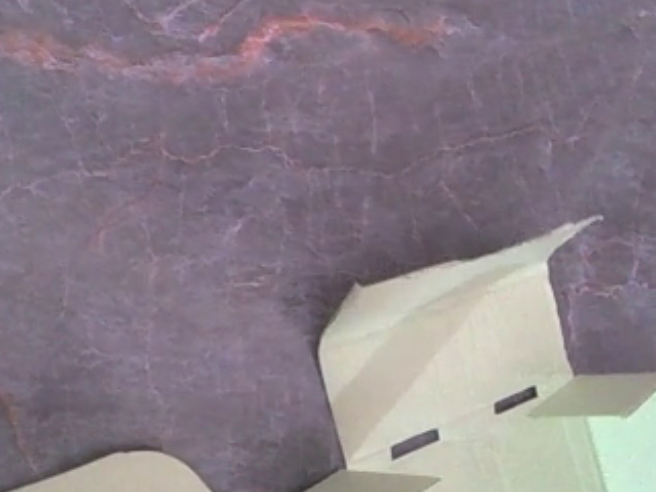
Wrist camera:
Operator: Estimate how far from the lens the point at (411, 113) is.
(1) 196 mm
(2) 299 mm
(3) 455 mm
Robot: 2
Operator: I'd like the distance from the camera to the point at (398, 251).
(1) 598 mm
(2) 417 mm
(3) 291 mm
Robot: 3
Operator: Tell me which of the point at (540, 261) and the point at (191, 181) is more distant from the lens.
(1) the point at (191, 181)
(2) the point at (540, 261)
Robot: 2
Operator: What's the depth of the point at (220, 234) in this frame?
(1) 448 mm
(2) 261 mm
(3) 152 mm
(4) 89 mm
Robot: 2
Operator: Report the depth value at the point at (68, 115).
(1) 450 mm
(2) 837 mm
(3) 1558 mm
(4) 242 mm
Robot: 4
